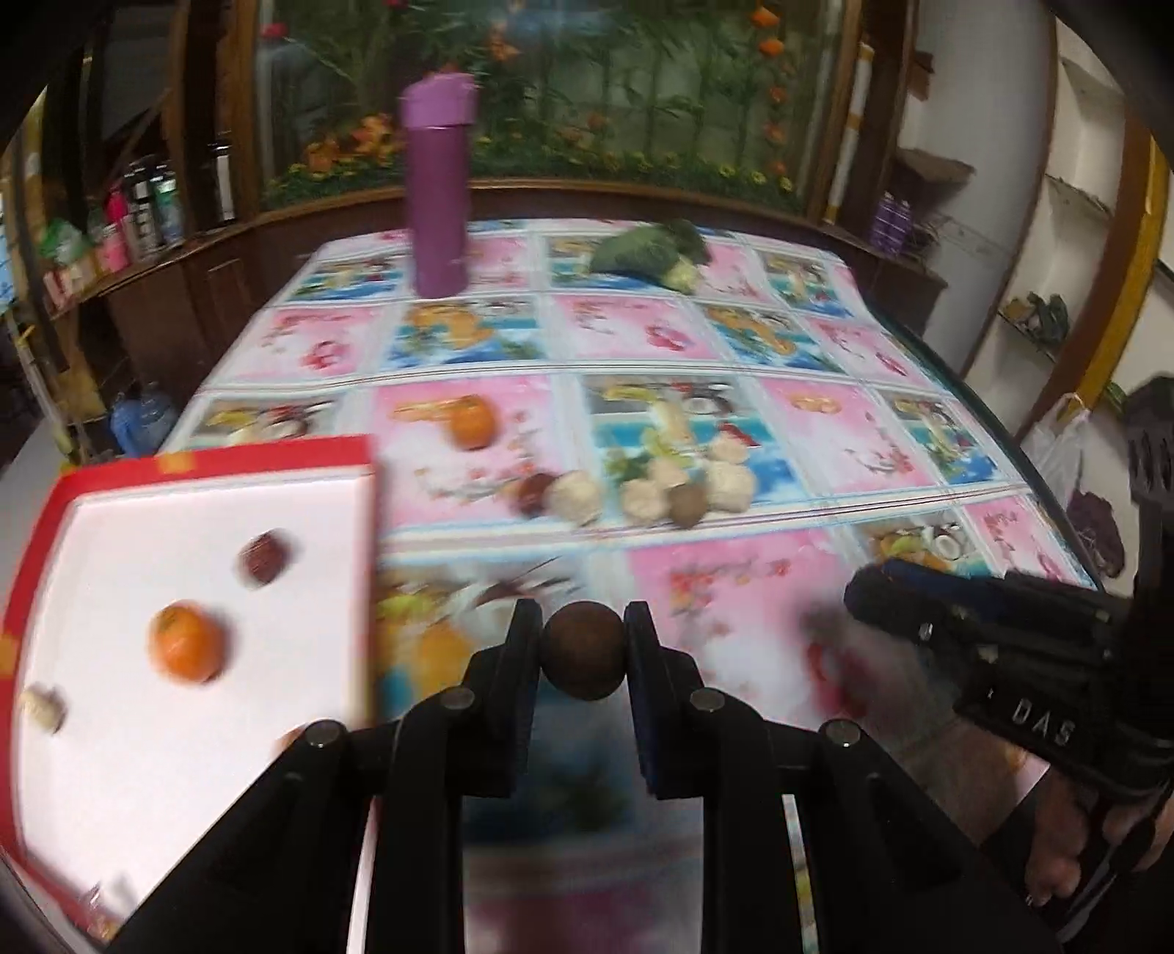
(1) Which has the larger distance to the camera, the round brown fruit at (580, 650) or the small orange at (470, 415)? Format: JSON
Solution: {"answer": "small orange"}
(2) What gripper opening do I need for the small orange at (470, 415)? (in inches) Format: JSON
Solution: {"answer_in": 1.1}
